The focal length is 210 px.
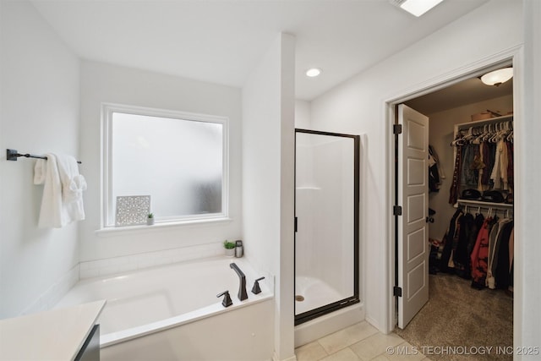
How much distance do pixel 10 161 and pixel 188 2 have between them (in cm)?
135

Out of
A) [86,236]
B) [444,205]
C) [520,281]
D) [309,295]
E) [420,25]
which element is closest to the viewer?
[520,281]

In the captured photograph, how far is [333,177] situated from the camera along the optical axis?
226 cm

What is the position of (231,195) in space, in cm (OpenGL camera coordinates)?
(-46, -18, -239)

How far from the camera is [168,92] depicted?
211 centimetres

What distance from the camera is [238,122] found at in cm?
241

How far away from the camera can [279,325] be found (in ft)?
4.97

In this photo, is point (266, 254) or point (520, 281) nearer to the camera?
point (520, 281)

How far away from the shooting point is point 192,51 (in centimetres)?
173

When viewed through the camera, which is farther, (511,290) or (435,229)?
(435,229)

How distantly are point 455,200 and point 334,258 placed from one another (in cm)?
218

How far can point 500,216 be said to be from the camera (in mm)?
2621

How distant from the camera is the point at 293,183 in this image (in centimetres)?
155

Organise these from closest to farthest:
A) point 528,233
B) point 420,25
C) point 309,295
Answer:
point 528,233, point 420,25, point 309,295

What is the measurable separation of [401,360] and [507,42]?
2170 millimetres

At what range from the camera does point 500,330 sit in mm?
1812

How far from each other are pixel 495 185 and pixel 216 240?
347 centimetres

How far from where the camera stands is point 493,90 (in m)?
2.54

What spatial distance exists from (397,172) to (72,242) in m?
2.85

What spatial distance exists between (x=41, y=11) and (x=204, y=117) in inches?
49.8

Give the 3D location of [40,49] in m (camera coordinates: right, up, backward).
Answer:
(-1.48, 0.85, -1.34)

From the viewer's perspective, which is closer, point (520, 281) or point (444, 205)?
point (520, 281)

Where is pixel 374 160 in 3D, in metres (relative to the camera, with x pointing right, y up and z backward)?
(0.96, 0.19, -1.89)
